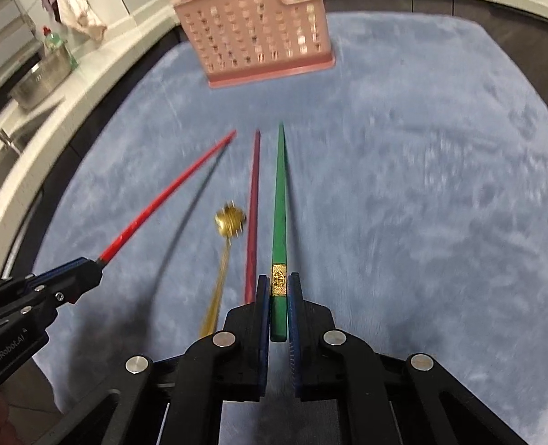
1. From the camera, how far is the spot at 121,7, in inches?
~23 in.
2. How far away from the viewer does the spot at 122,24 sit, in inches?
~25 in.
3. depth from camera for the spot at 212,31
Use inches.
~12 in.
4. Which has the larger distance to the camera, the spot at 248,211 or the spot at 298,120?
The spot at 298,120.
